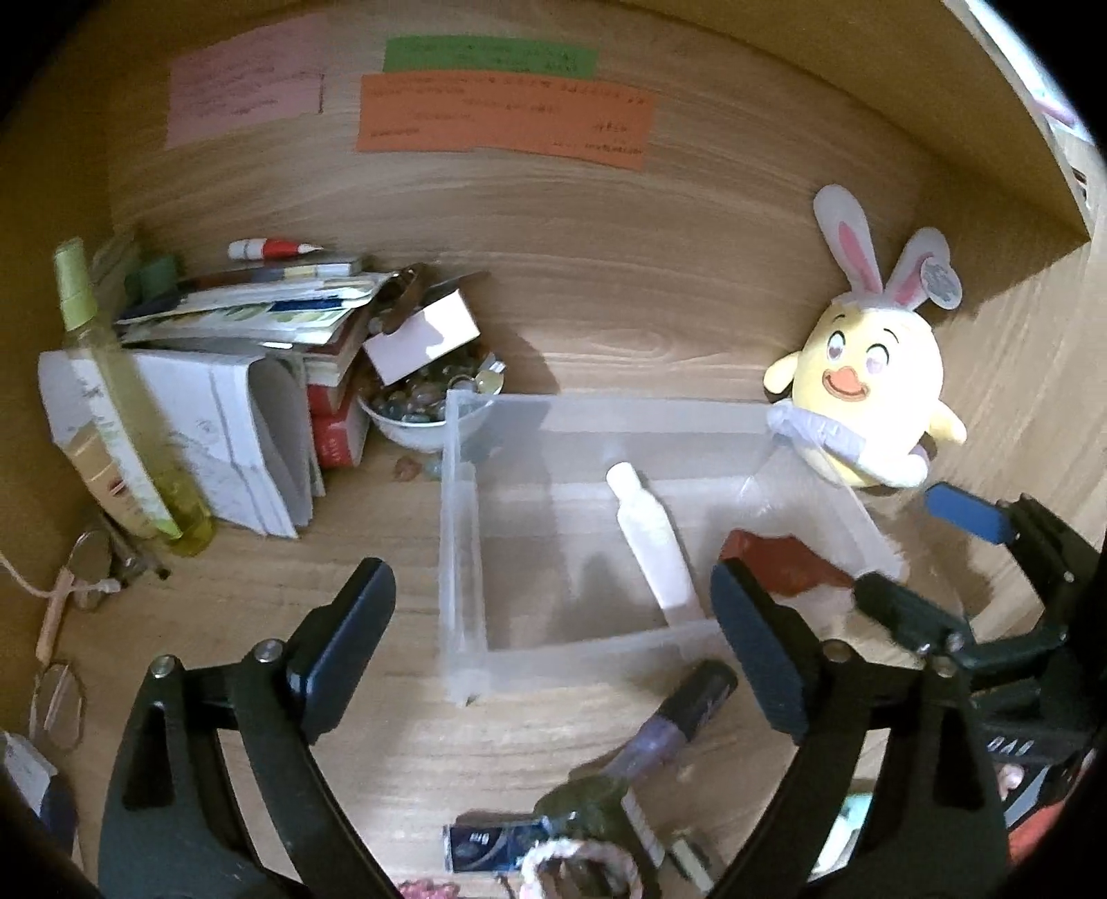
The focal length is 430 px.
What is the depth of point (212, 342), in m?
0.167
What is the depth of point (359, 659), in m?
0.081
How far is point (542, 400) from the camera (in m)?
0.258
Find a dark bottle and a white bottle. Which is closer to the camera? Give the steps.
Dark bottle: at (664, 740), depth ~ 16.3 cm
White bottle: at (653, 532), depth ~ 26.5 cm
Depths: 16.3 < 26.5
Answer: dark bottle
